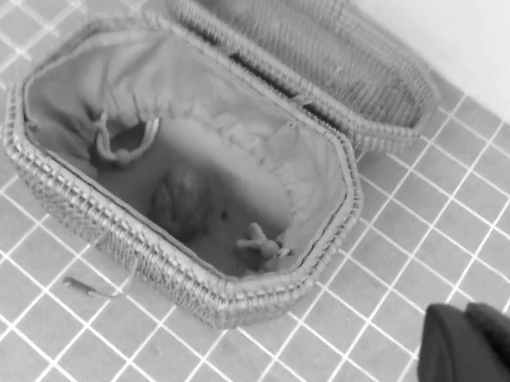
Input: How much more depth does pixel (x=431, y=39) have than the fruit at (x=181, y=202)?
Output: Roughly 15.4 cm.
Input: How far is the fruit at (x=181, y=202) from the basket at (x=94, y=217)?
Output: Roughly 9.1 cm.
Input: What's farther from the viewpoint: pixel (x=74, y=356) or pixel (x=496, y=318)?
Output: Pixel (x=74, y=356).
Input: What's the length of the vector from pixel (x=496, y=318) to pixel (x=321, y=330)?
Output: Roughly 39.3 cm.
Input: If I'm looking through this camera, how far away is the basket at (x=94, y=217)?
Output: Roughly 39.4 cm.
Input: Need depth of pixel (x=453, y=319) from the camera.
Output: Roughly 10.5 cm.
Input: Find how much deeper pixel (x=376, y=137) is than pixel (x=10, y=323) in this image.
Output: Roughly 6.8 cm.
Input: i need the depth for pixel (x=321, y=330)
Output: Roughly 48.4 cm.
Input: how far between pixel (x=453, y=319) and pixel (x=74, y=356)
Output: Roughly 40.6 cm.
